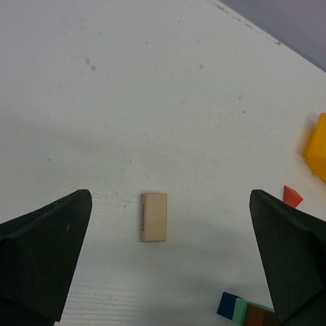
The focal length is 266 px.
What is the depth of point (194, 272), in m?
0.35
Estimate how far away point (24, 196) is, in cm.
27.3
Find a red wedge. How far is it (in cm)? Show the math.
Pixel: (292, 196)
Endpoints: (283, 192), (300, 203)
Size in pixels = sqrt((300 - 283)**2 + (203 - 192)**2) = 20 px
Actual size ~ 3.6 cm
Distance from the camera = focal length * actual size / size in pixels = 266 * 3.6 / 20 = 47.9 cm
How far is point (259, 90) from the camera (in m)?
0.50
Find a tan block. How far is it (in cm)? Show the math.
Pixel: (154, 216)
Endpoints: (153, 192), (153, 241)
Size in pixels = 241 - 192 = 49 px
Actual size ~ 5.9 cm
Distance from the camera = focal length * actual size / size in pixels = 266 * 5.9 / 49 = 32.0 cm
